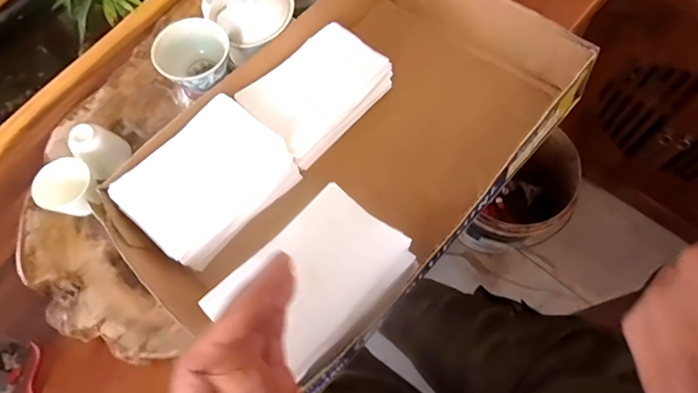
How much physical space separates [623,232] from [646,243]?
0.061 meters

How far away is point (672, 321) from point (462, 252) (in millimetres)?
1071

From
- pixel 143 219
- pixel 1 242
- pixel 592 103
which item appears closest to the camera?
pixel 143 219

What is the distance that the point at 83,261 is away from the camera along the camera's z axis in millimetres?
474

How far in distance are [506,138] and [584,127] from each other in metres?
0.851

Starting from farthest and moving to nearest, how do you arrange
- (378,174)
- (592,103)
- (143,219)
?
(592,103)
(378,174)
(143,219)

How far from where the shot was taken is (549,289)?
1159mm

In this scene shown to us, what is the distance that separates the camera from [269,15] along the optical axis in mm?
497

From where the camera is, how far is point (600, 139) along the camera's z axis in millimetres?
1174

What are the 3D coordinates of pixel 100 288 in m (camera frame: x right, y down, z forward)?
(-0.245, 0.091, 0.461)

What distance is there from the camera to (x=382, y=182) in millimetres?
471

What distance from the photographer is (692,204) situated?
3.720 feet

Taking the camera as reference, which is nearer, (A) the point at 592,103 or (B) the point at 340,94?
(B) the point at 340,94

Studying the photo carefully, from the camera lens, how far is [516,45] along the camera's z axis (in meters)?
0.475

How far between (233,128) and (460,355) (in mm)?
437

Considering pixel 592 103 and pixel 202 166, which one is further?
pixel 592 103

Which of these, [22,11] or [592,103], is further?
[592,103]

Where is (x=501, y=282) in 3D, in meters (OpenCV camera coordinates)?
(0.397, 0.223, 1.184)

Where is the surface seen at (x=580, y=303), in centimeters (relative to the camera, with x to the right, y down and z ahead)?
(58.4, 27.0, 114.1)

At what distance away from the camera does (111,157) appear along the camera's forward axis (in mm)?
492

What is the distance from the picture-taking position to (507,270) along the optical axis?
46.79 inches

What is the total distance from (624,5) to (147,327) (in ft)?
3.017

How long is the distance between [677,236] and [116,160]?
1329mm
